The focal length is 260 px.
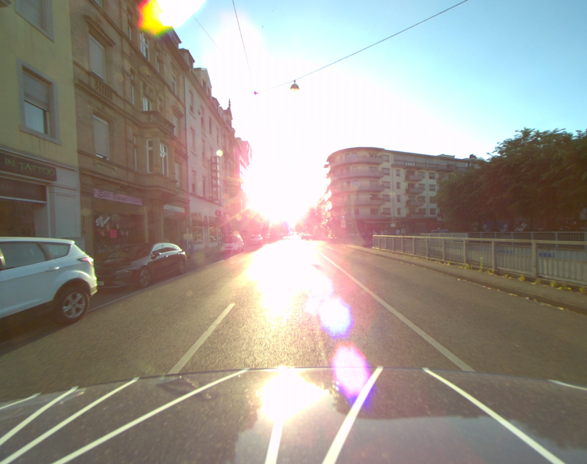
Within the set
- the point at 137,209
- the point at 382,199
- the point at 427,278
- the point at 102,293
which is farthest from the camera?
the point at 382,199

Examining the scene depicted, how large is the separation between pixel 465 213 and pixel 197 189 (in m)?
24.8

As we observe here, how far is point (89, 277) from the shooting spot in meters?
5.42

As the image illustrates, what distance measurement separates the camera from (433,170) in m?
60.7

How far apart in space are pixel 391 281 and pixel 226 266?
895 centimetres

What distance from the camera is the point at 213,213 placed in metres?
29.4

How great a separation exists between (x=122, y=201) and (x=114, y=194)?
695 millimetres

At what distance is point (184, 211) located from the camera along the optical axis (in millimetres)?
21544

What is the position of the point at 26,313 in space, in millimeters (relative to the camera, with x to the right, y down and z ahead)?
(-4238, 1299, 4089)

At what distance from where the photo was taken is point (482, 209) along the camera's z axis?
2172 centimetres

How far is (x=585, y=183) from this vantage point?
15533mm

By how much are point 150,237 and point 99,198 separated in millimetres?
5612

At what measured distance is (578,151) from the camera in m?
15.4

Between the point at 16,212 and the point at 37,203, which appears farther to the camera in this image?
the point at 16,212

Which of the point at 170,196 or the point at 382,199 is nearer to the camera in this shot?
the point at 170,196

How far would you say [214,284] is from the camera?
8.93m

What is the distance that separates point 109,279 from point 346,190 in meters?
49.0

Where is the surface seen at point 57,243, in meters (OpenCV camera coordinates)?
(-9.16, 0.44, 10.06)

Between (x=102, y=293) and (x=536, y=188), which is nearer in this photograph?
(x=102, y=293)

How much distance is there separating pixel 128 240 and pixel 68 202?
13.1ft

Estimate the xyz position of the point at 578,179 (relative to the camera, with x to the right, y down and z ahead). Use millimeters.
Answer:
(17067, -3114, 15681)

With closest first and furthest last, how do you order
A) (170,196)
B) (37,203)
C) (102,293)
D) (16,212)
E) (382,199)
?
(102,293), (37,203), (16,212), (170,196), (382,199)

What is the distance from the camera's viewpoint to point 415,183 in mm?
58629
